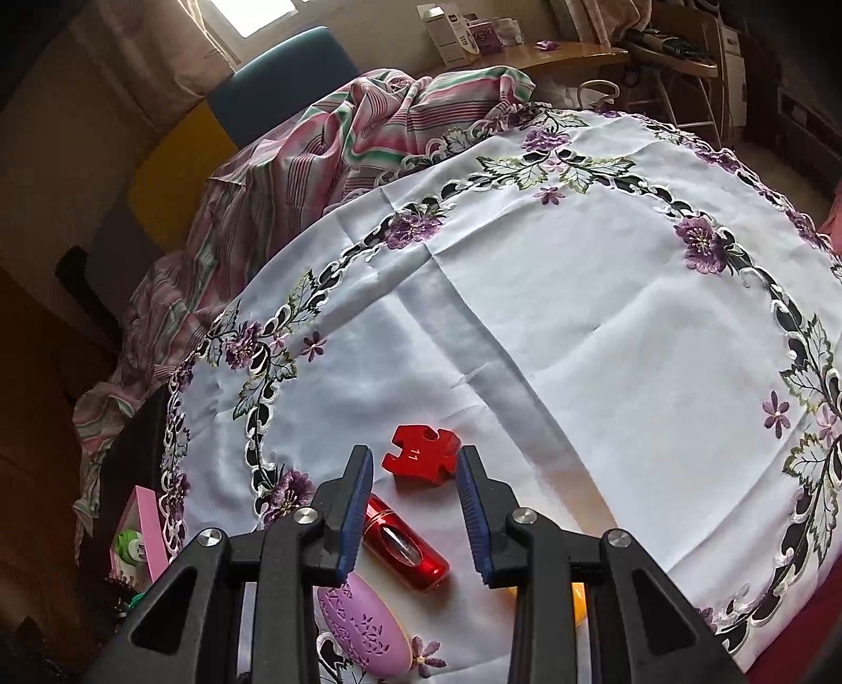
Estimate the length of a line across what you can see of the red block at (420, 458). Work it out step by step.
Physical size: about 3.2 cm
Edge pixels: (416, 477), (428, 426)
Apparent size = sqrt((428 - 416)^2 + (477 - 426)^2) = 52 px
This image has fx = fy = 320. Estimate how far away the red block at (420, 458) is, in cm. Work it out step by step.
Distance from the camera = focal length * physical size / apparent size = 320 * 3.2 / 52 = 19.7 cm
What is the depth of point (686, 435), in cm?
13.1
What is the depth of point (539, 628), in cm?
4.2
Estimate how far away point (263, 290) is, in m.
0.381
